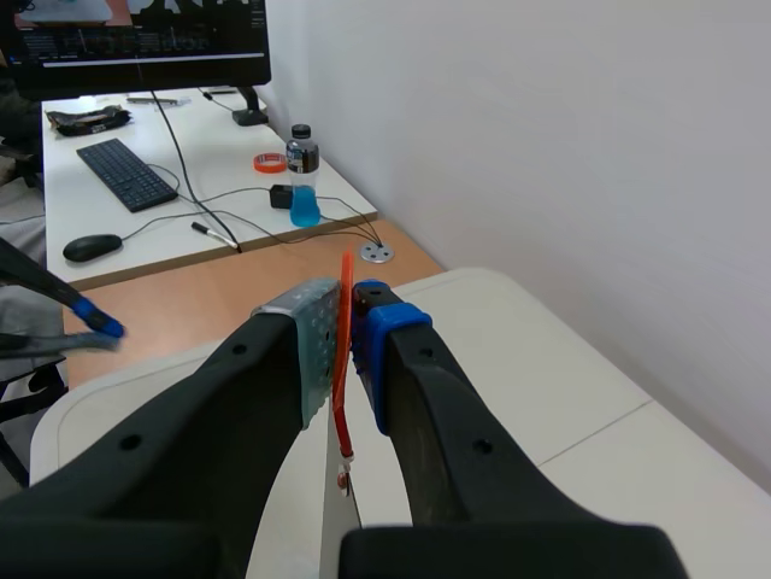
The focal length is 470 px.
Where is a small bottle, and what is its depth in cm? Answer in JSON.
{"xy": [304, 157], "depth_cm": 96.0}
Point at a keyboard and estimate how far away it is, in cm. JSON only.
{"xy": [127, 175], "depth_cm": 114.6}
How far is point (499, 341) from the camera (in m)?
0.53
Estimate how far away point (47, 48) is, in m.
1.06
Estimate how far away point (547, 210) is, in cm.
71.3
